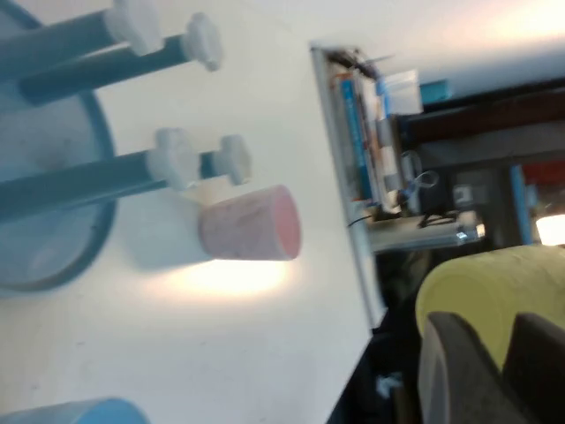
depth of point <440, 223>
Use centimetres.

127.4

depth of point <385, 109>
Use centimetres.

129.6

depth of point <514, 377>
Use centimetres.

10.9

